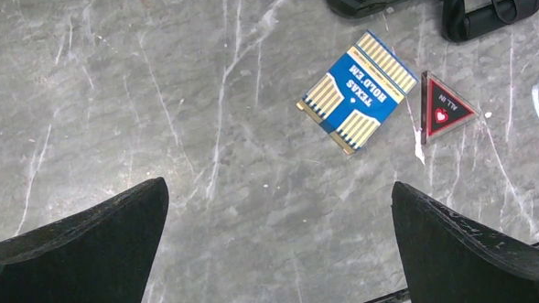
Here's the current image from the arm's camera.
Along the gripper's forward direction, how far do the fingertips have left to the case handle located at (465, 25)?
Looks like 247 mm.

How far does the case handle located at (465, 25) sit to either side of the jaws?
Should be 168 mm right.

